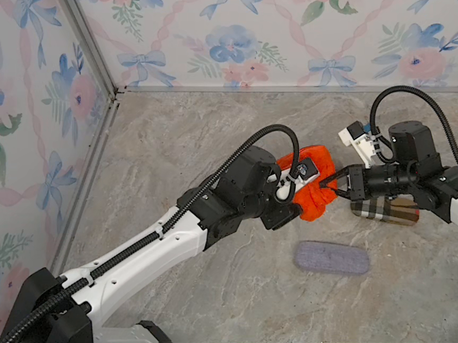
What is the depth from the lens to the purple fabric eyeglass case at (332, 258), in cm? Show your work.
Edges: (293, 254), (371, 262)
Actual size ~ 17.1 cm
Size in pixels = sqrt((371 - 293)**2 + (262 - 254)**2) = 78 px
Focal length ~ 400 px
Distance = focal length * actual size / size in pixels = 400 * 17.1 / 78 = 87.7 cm
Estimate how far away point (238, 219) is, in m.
0.600
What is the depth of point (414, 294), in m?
0.854
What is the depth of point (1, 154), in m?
0.772
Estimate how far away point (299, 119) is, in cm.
115.9
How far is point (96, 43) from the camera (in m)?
1.130
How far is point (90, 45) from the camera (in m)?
1.107
